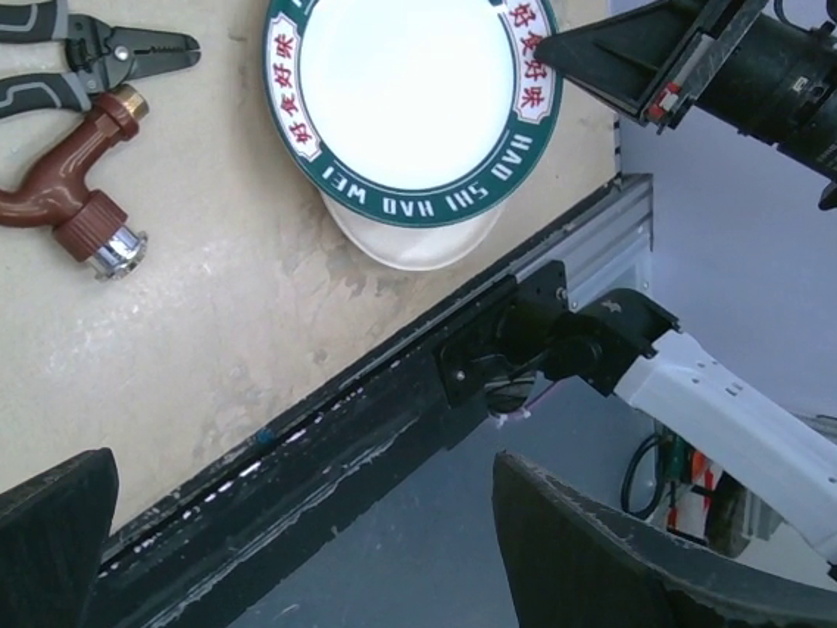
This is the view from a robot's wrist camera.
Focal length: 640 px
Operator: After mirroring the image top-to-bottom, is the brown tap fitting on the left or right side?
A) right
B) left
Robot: B) left
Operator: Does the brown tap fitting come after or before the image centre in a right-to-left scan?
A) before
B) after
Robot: B) after
